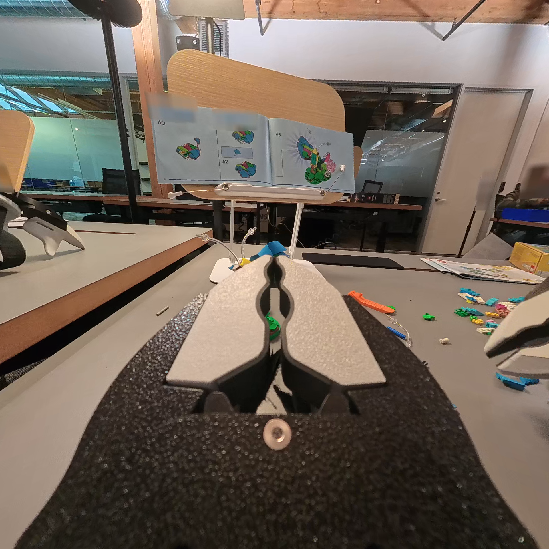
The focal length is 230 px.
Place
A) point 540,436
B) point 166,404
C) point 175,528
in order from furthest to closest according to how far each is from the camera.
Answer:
point 540,436 > point 166,404 > point 175,528

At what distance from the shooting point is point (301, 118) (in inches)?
17.72

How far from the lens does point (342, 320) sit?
0.084 meters

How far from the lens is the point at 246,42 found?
315.1 cm

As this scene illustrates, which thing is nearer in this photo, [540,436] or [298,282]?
[298,282]

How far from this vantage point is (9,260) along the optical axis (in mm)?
281

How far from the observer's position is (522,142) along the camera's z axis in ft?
11.098

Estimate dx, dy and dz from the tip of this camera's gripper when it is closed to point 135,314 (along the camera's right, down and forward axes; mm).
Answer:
(-185, 63, 162)

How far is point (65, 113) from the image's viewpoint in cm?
366.1

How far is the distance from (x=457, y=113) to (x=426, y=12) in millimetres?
1306

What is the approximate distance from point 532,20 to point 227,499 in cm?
539.3

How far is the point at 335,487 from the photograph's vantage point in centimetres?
4.3

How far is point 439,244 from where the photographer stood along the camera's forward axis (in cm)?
398.1

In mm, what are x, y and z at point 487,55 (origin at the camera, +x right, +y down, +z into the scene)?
(2846, -2934, 3084)

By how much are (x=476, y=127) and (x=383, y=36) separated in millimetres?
1859

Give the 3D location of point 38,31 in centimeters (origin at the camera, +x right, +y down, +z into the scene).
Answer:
(-315.0, -324.9, 307.3)

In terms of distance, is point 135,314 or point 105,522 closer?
point 105,522

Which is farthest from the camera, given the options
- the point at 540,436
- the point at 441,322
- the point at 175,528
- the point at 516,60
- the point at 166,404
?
the point at 516,60

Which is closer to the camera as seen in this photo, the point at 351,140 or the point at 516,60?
the point at 351,140

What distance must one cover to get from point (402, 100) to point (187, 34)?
3.155 m

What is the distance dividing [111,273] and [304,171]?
36.9 cm

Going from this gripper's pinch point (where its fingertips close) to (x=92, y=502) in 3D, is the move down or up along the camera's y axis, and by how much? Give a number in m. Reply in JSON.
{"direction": "down", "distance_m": 0.049}

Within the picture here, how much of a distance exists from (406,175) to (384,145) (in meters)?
0.593

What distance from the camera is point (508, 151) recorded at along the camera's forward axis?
11.362 ft

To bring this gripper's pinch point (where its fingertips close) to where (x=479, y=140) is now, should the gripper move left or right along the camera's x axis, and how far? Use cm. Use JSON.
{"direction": "right", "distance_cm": 307.4}

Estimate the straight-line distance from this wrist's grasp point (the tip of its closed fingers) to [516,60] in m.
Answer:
5.226

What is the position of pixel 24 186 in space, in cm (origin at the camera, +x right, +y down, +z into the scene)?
(-407.8, -144.0, 376.1)
